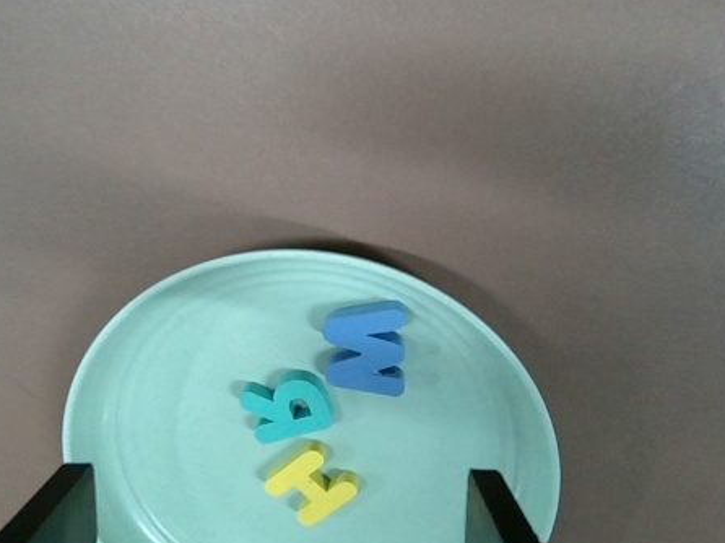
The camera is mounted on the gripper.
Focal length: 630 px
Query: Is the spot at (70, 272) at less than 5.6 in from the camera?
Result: no
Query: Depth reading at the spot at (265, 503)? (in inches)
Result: 11.2 in
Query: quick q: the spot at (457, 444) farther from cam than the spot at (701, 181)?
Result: yes
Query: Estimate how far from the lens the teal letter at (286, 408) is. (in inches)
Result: 10.2 in
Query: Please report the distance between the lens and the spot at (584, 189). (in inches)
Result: 9.2 in
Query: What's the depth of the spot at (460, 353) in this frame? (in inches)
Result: 9.9 in
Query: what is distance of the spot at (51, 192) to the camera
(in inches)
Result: 9.6 in
